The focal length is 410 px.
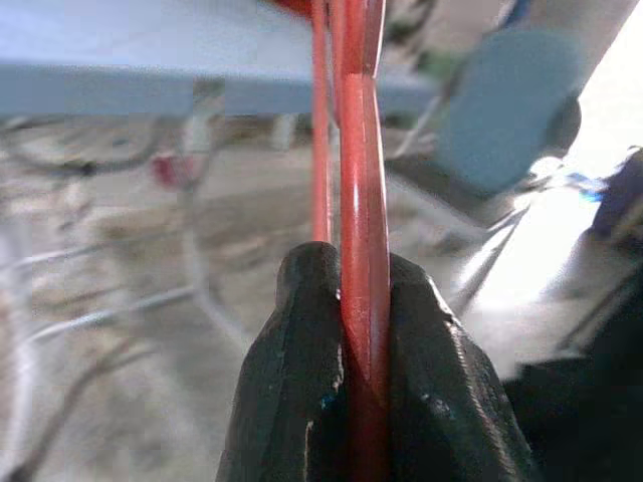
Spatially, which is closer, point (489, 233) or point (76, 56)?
point (76, 56)

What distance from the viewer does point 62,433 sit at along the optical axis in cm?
80.8

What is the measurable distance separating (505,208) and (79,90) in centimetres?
105.1

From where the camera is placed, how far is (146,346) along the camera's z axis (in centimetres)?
96.7

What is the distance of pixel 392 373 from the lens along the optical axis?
0.209 feet

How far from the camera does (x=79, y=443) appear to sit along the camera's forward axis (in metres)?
0.804

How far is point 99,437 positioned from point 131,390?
102 mm

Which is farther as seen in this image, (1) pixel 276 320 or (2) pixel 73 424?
(2) pixel 73 424

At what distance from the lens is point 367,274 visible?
71 mm

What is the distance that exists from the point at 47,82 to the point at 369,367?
33.6cm

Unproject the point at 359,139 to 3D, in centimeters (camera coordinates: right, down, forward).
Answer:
(0.6, -1.9, 8.1)

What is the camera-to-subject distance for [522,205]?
1.163 meters

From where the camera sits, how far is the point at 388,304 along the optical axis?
70 millimetres

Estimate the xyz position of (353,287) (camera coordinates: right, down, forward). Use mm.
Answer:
(5, 8, 71)

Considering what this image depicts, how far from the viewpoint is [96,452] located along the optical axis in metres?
0.800

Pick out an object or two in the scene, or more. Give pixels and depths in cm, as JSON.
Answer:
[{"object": "bar", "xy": [361, 251], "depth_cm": 7.3}]

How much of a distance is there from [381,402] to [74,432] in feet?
3.194

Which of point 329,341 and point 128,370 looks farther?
point 128,370
